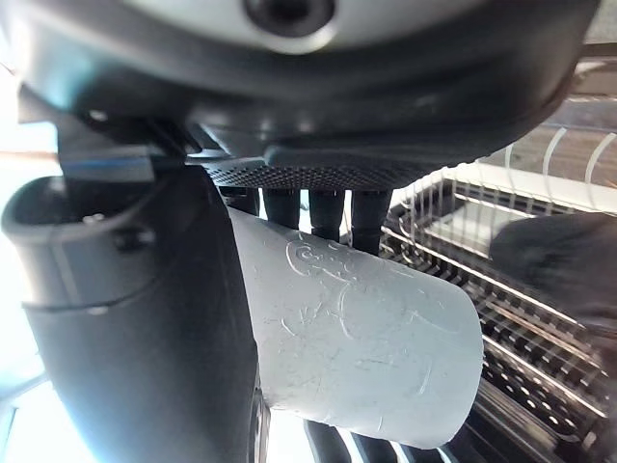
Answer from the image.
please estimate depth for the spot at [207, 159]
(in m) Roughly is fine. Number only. 0.07
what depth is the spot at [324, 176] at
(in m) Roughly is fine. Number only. 0.08
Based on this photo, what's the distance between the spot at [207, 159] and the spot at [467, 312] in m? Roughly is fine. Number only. 0.10
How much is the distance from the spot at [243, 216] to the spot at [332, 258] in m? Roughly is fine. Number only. 0.04
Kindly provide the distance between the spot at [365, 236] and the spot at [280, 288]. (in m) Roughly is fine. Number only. 0.05
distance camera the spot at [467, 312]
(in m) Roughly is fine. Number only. 0.10
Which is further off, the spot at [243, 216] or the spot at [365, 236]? spot at [365, 236]
